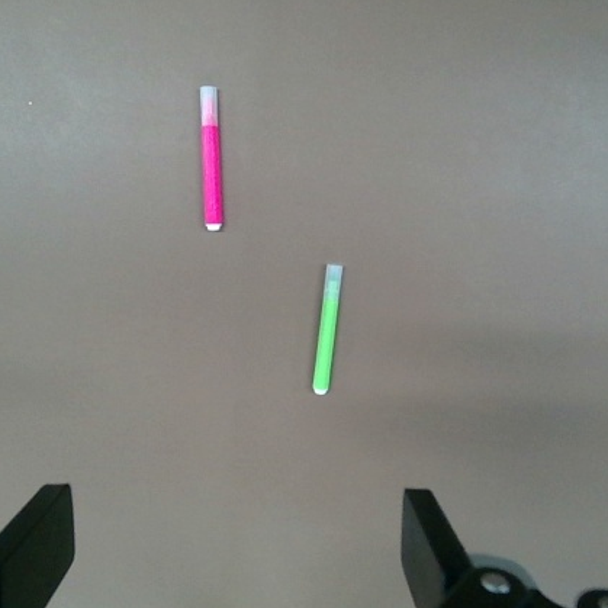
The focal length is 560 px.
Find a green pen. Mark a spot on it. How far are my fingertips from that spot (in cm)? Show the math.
Where the fingertips would meet: at (243, 502), depth ≈ 16.4 cm
Green pen: at (327, 330), depth ≈ 56.2 cm
Ahead = object depth - fingertip depth = 56.2 - 16.4 = 39.8 cm
Right of the fingertips ≈ 5.7 cm
Down from the fingertips ≈ -2.8 cm
Straight-line distance = √(ahead² + right² + down²) = √(39.8² + 5.7² + (-2.8)²) = 40.3 cm
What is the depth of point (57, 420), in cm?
59.0
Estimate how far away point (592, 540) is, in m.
0.608
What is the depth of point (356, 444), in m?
0.591
